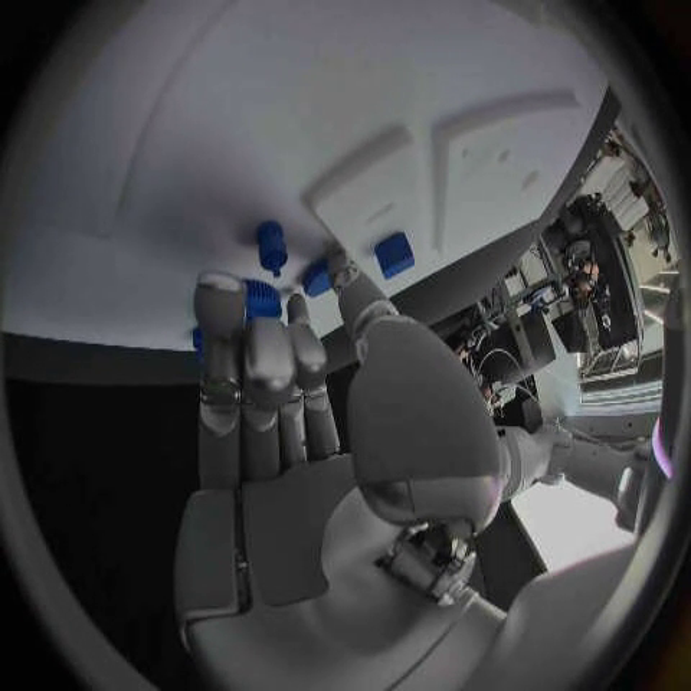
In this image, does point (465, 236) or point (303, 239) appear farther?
point (465, 236)

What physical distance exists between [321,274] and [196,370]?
8.75 inches

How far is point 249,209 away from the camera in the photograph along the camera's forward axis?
0.07 meters

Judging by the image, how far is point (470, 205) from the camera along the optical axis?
0.339 ft

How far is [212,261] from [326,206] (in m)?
0.07

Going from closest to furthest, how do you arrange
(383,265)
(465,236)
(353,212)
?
(353,212)
(383,265)
(465,236)

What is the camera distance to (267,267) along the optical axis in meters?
0.09

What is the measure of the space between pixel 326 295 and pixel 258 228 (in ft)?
0.30

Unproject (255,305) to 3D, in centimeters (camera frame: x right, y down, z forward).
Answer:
(-5.6, -2.1, 11.9)

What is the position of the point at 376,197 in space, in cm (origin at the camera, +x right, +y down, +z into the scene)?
(1.7, -5.7, 8.3)

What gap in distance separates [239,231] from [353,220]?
58 mm

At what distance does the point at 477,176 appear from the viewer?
0.08 metres

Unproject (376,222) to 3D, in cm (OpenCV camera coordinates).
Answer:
(2.0, -5.4, 9.8)

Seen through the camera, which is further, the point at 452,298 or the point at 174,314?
the point at 452,298

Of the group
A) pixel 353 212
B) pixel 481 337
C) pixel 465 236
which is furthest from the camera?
pixel 481 337

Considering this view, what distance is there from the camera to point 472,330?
1228 mm

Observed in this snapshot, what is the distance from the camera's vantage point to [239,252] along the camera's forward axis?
9.3 centimetres

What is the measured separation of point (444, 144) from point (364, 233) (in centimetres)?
5.7

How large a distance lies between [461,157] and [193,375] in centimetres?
33.7

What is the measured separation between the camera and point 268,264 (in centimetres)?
8.6

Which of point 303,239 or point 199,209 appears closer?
point 199,209

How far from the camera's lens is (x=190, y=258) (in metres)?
0.08

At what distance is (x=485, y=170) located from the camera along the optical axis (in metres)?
0.07
